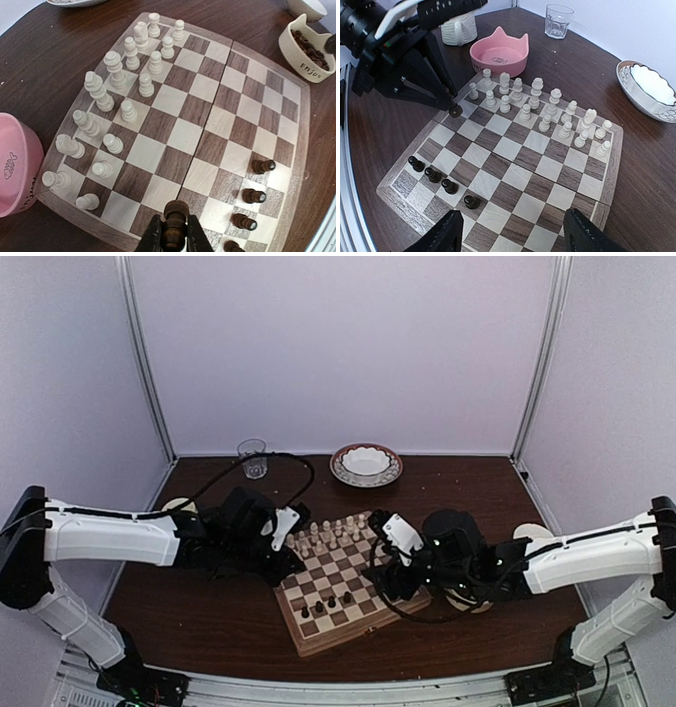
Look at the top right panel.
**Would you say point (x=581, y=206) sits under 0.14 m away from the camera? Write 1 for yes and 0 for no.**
0

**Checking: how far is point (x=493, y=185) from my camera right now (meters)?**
0.208

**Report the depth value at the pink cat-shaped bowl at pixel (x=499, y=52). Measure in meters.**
0.401

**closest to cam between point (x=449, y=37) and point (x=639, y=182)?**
point (x=639, y=182)

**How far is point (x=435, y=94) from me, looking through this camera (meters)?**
0.172

